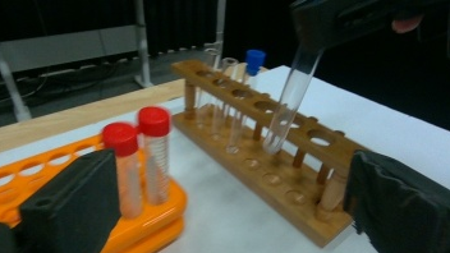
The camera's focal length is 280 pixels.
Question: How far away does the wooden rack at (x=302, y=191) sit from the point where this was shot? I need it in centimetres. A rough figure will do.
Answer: 27 centimetres

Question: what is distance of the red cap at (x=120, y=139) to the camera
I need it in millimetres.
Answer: 149 millimetres

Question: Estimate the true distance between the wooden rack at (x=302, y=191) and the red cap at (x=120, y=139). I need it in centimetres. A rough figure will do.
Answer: 19 centimetres

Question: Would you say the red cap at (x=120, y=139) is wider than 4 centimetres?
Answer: No

